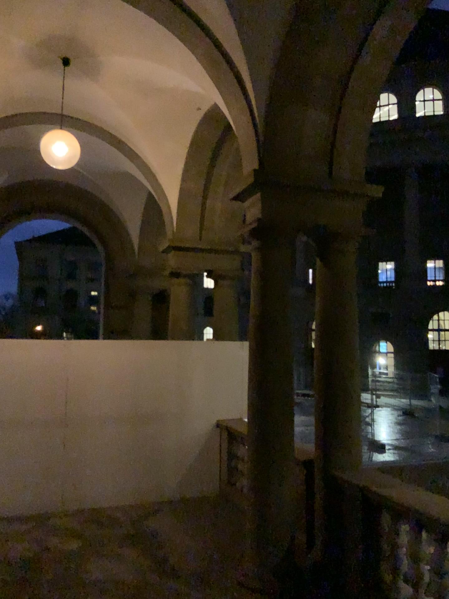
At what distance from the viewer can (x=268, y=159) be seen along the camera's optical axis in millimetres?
4312

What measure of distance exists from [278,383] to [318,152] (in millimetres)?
2092

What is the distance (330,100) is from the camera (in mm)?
4406

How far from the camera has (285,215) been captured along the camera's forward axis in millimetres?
4355

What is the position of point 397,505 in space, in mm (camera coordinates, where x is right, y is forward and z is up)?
(1233, 3545, -1504)

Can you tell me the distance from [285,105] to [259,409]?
2586 mm

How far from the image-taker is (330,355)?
4.55 metres

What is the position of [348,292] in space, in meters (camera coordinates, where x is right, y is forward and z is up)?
(1.13, 4.52, 0.00)

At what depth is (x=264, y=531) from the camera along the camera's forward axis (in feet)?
13.4

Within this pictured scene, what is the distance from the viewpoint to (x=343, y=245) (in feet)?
14.8

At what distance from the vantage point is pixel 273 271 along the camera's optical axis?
14.2 ft

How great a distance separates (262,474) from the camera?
13.5ft

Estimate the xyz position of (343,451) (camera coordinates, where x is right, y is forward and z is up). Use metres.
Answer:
(1.04, 4.34, -1.38)

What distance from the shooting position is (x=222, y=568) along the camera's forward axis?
444 cm
